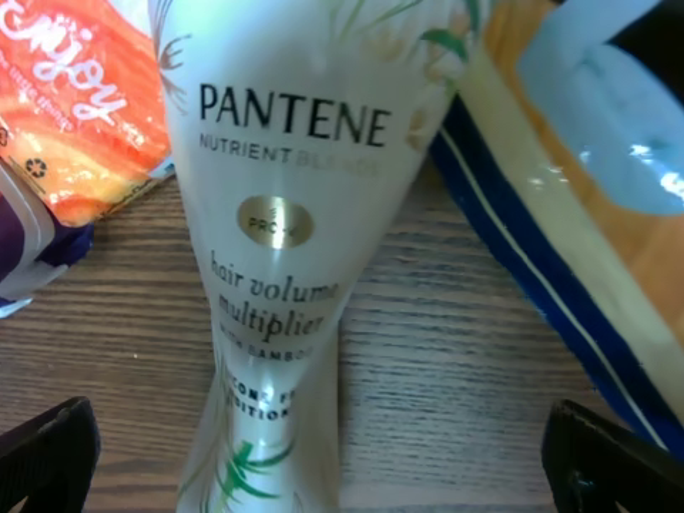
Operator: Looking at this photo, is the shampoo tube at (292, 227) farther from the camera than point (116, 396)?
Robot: no
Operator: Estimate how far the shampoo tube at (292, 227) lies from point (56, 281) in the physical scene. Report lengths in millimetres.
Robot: They're about 120 millimetres apart.
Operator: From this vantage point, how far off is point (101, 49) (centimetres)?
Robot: Looks like 9.4 centimetres.
